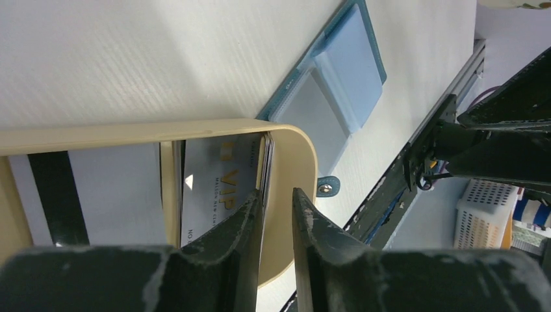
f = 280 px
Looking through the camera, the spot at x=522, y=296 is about 1.2 inches away.
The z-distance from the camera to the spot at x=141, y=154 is 5.6 inches.
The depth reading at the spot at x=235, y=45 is 6.8 inches.
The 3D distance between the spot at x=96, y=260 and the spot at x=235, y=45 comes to 6.4 inches.
